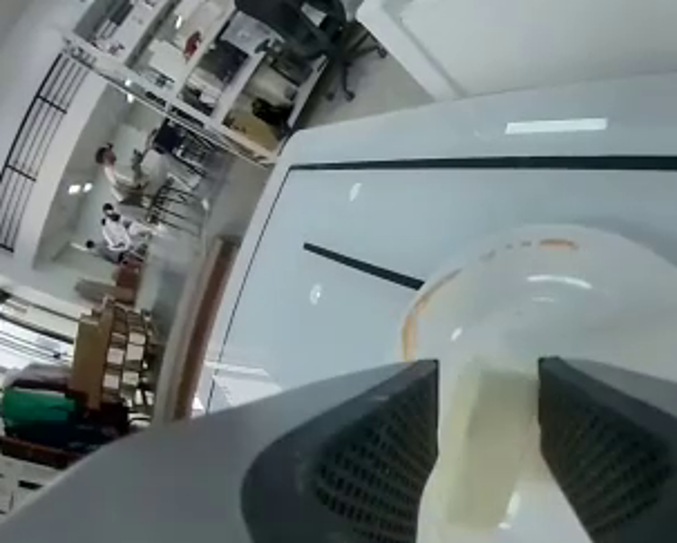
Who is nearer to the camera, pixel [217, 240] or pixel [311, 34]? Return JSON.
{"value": "pixel [311, 34]"}

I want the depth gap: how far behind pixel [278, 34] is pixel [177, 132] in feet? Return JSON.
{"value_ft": 7.8}

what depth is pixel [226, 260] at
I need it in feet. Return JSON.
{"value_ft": 9.7}

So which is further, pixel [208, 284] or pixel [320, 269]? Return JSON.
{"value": "pixel [208, 284]"}

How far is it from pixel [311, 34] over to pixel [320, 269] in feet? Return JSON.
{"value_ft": 7.9}

